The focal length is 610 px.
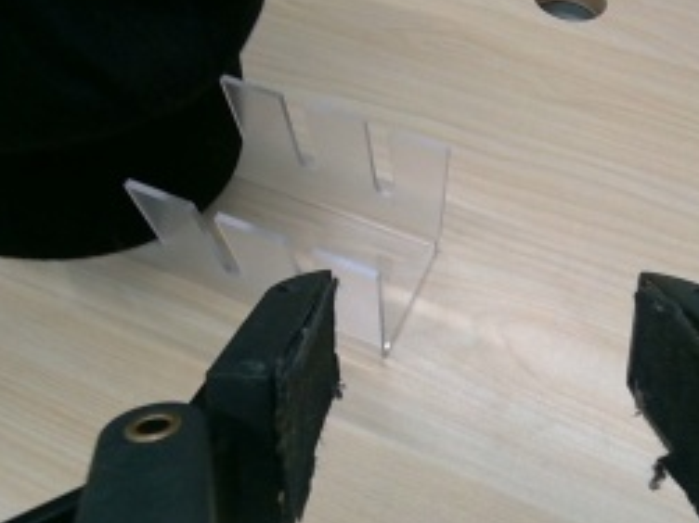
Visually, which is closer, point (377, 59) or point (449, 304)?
point (449, 304)

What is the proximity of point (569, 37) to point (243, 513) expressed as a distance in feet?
1.239

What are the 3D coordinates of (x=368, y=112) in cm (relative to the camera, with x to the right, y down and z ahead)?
(1.2, -8.4, 34.7)

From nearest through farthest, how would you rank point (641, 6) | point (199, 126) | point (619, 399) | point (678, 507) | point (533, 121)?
1. point (678, 507)
2. point (619, 399)
3. point (199, 126)
4. point (533, 121)
5. point (641, 6)

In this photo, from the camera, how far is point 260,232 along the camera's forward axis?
22.3 cm

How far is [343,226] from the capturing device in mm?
303

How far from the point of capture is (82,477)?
247 millimetres

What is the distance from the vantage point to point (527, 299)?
27.4 cm

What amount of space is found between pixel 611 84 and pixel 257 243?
248 millimetres

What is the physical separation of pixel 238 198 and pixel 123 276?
0.065m

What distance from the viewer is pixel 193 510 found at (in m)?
0.056

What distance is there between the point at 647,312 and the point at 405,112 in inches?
10.69

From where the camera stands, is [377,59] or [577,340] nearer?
[577,340]

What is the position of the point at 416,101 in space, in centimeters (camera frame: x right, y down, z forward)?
(3.9, -9.2, 35.0)

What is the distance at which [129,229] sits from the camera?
266mm

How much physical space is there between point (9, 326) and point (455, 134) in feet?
0.772

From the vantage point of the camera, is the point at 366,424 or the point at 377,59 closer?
the point at 366,424

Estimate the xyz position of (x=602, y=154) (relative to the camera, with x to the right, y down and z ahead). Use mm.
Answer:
(140, -59, 320)

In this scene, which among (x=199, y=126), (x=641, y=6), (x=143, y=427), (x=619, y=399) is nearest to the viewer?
(x=143, y=427)

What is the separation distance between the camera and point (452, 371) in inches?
10.16

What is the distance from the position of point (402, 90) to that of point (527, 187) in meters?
0.098

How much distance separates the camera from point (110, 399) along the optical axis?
10.42 inches

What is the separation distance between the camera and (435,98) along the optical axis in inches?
13.79
